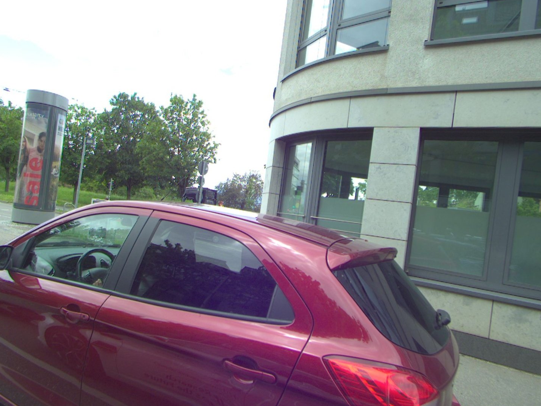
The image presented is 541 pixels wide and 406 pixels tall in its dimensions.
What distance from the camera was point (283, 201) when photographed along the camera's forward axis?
723cm

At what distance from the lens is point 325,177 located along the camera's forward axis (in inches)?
243

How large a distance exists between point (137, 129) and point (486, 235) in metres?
39.1

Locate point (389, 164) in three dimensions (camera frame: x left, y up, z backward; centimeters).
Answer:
(-165, 53, -540)

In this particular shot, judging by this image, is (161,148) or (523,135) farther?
(161,148)

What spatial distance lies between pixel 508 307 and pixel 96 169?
45.3 meters

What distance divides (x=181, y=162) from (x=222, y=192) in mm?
9854

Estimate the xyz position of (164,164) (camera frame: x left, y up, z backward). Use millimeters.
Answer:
(9790, 3446, -33630)

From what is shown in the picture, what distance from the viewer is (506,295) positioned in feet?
15.7

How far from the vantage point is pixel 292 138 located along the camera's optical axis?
22.9ft

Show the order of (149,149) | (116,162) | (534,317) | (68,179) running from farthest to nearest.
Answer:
(116,162) → (68,179) → (149,149) → (534,317)

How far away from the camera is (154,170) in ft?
116

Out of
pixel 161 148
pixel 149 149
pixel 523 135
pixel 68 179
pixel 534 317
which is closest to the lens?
pixel 534 317

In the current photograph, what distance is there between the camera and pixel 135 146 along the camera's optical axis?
39.1 metres

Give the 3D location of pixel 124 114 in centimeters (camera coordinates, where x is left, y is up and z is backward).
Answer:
(1582, 922, -3918)

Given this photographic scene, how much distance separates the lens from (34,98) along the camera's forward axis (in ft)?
42.8

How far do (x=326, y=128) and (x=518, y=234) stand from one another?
2.88 meters

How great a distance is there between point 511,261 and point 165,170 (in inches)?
1164

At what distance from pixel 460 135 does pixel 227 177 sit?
35.8 metres

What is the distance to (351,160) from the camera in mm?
9636

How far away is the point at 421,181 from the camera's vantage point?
540 cm

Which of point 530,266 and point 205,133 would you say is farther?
point 205,133

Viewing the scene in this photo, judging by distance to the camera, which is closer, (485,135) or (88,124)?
(485,135)
